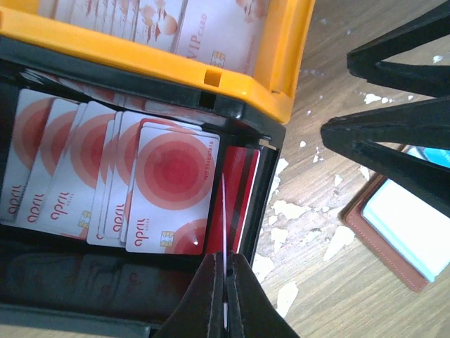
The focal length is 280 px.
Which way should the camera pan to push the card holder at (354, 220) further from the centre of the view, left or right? left
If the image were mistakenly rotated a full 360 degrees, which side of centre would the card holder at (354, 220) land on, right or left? right
